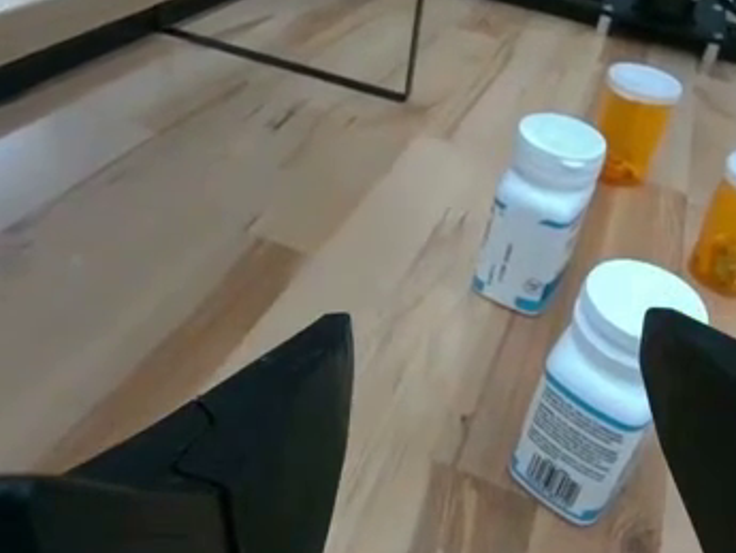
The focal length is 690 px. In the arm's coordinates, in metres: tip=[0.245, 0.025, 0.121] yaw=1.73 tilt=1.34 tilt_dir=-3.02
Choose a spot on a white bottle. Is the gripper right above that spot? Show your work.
White bottle: pixel (585, 430)
Where the gripper would land: below the image
Offset right in the image ≈ 0.054 m
Offset up in the image ≈ 0.064 m
Image right, in the arm's axes = (cos(yaw), sin(yaw)) = (cos(1.73), sin(1.73)) = (-0.159, 0.987)
Image up, in the arm's axes = (-sin(yaw), cos(yaw)) = (-0.987, -0.159)
Move = offset right × image right + offset up × image up = 0.054 × (-0.159, 0.987) + 0.064 × (-0.987, -0.159) = (-0.072, 0.043) m
Goal = tip + move = (0.245, 0.025) + (-0.072, 0.043) = (0.173, 0.068) m
Length of the move = √((-0.072)² + 0.043²) = 0.084 m
Lined up (within 0.02 m)? 0.084 ≥ 0.02, so no
